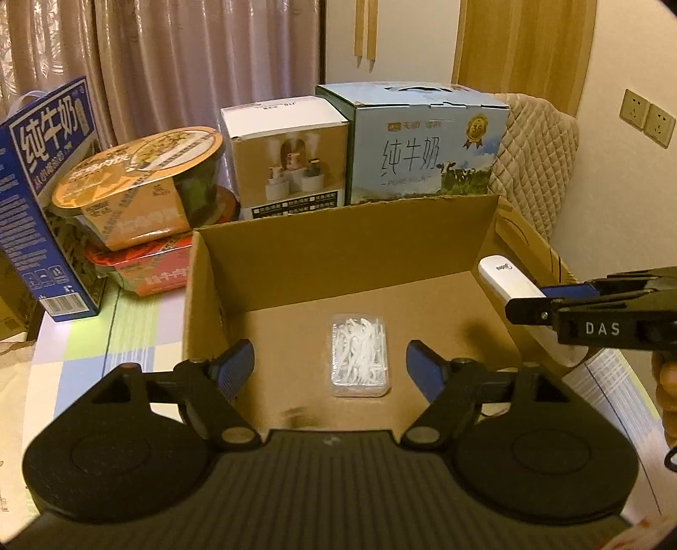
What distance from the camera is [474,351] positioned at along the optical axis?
32.5 centimetres

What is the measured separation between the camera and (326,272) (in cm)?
33.8

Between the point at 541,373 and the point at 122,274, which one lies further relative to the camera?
the point at 122,274

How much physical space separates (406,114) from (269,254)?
226 mm

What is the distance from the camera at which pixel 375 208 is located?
29.4 cm

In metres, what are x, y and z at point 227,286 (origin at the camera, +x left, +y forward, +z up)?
(0.107, 0.316, -0.019)

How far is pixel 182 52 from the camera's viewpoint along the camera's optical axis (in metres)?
0.897

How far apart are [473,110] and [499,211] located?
0.157 metres

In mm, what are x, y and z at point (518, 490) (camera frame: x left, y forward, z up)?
(-33, 38, -40)

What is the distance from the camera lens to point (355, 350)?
0.988 ft

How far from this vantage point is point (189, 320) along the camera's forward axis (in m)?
0.195

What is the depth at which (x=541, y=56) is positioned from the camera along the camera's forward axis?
18.46 inches

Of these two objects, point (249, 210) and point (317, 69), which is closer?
point (249, 210)

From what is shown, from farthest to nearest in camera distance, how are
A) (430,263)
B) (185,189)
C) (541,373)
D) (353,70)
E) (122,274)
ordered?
(353,70), (430,263), (122,274), (185,189), (541,373)

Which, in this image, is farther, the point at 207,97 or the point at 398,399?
the point at 207,97

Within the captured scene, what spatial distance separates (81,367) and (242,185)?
0.984 feet

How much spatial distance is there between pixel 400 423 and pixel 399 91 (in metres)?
0.396

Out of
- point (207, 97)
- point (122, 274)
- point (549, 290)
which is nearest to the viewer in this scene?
point (549, 290)

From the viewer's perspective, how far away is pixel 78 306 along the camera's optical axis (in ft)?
1.031

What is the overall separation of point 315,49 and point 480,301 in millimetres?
1146

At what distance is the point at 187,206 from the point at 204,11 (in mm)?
1047

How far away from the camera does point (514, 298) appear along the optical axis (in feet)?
0.640

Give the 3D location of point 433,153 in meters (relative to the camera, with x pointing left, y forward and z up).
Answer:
(-0.138, 0.389, 0.155)
